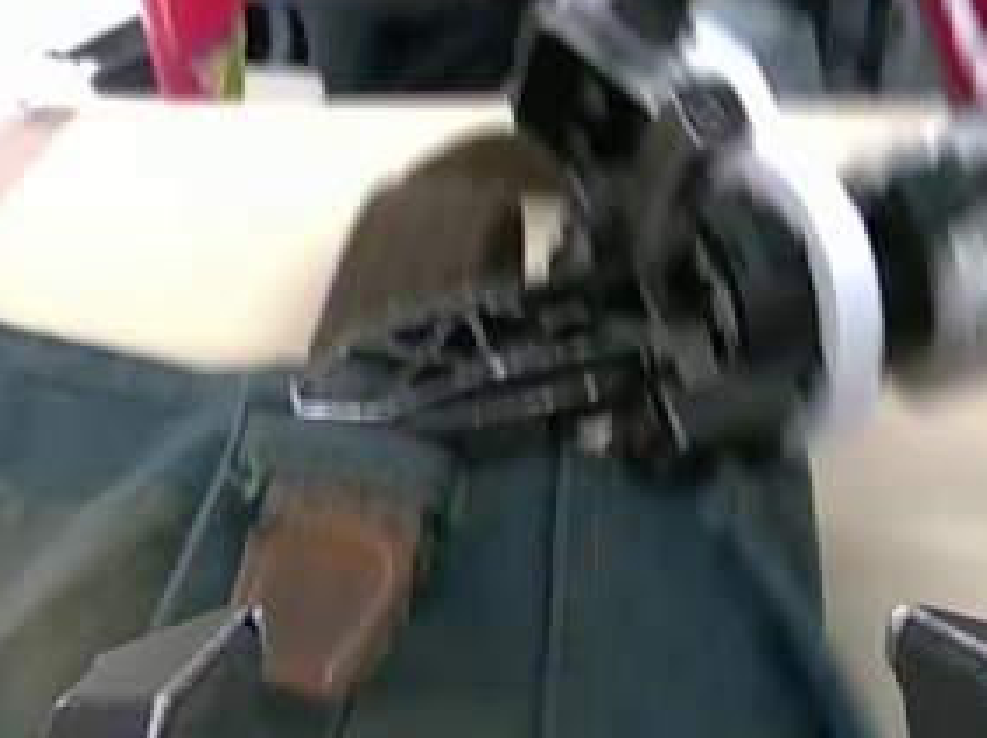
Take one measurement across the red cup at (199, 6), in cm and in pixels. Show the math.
Real size: about 7.4 cm
Endpoints: (145, 13), (245, 2)
Apparent size = sqrt((245 - 145)^2 + (13 - 2)^2) = 101 px
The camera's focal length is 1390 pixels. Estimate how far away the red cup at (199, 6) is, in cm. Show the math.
Depth = focal length * real size / apparent size = 1390 * 7.4 / 101 = 101.8 cm
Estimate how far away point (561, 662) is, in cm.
29.7
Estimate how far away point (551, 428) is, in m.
0.33
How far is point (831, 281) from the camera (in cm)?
27.8
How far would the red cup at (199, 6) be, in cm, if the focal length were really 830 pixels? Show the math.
Depth = focal length * real size / apparent size = 830 * 7.4 / 101 = 60.8 cm
